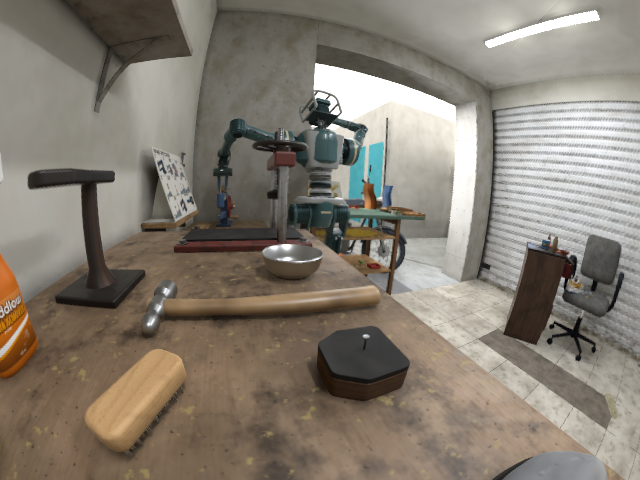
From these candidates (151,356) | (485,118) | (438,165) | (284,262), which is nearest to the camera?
(151,356)

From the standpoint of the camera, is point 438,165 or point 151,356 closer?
point 151,356

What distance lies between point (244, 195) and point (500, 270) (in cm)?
301.8

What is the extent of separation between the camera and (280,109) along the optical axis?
165.5 centimetres

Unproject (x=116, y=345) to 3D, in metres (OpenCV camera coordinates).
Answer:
(-0.216, 0.112, 0.175)

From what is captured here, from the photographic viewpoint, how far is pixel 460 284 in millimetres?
2630

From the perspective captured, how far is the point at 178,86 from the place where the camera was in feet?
3.12

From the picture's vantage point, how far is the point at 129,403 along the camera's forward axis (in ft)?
0.30

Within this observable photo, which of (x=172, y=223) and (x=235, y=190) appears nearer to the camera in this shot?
(x=172, y=223)

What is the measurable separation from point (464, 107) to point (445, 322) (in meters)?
2.59

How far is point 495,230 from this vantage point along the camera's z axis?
2.52 metres

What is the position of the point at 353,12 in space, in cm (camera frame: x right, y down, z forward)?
(28.1, -190.5, 137.5)

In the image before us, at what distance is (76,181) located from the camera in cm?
18.3

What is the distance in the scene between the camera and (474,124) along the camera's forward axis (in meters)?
2.29

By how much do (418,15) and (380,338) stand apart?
2335 mm

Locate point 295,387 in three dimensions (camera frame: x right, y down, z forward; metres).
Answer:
(-0.020, 0.123, 0.175)

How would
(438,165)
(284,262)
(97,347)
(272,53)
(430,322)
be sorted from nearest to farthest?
(97,347), (284,262), (272,53), (430,322), (438,165)

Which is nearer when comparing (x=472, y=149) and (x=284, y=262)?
(x=284, y=262)

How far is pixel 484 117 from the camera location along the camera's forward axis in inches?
89.66

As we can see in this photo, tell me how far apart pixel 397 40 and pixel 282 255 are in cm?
249.5

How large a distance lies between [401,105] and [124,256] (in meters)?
5.46

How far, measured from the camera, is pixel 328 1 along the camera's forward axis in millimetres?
1249

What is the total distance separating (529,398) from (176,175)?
7.448ft
